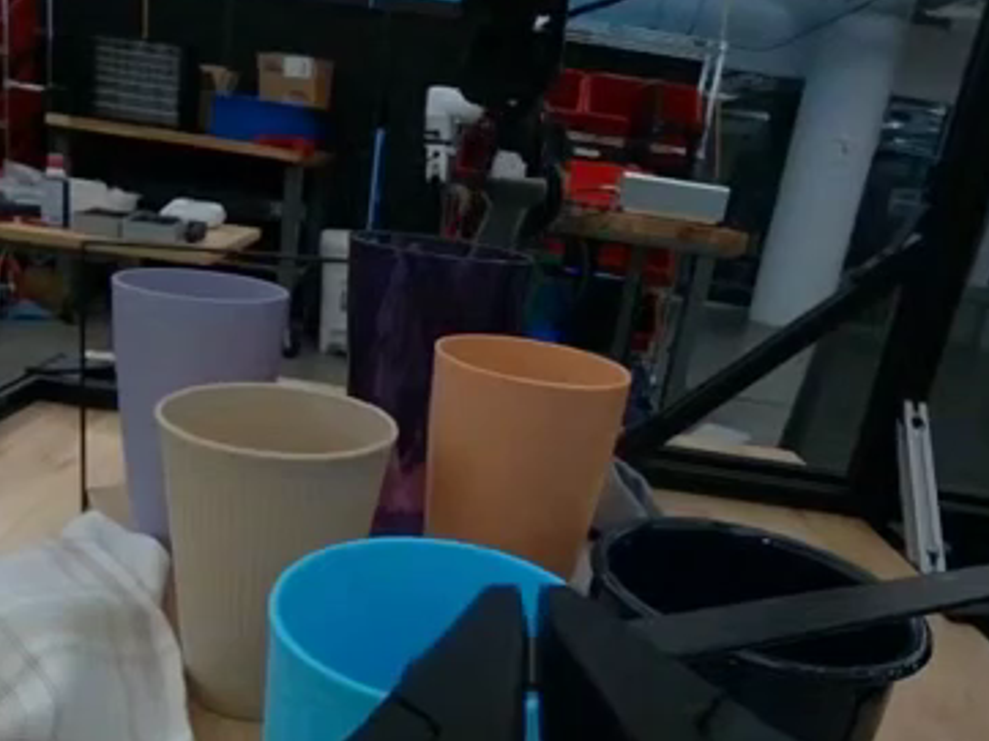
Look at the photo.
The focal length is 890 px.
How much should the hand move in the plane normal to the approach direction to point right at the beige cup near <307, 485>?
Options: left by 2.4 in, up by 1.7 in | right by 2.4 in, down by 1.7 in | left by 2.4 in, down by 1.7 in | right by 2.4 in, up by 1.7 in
left by 2.4 in, down by 1.7 in
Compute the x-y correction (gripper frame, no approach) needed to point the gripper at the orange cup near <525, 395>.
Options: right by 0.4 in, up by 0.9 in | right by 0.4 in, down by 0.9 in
right by 0.4 in, down by 0.9 in
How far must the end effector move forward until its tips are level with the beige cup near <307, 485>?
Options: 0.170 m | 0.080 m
0.170 m
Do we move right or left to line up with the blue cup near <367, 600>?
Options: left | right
left
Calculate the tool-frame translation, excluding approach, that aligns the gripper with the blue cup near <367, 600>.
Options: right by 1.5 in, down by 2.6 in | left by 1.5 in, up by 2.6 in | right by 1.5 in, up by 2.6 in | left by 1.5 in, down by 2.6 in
left by 1.5 in, down by 2.6 in
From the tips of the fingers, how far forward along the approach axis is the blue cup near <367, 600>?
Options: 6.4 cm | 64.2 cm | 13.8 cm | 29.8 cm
13.8 cm
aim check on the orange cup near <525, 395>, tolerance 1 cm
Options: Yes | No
No
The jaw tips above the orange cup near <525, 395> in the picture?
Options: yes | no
no
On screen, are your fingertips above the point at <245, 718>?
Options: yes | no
yes
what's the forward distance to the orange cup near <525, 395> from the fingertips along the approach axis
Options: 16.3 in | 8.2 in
8.2 in
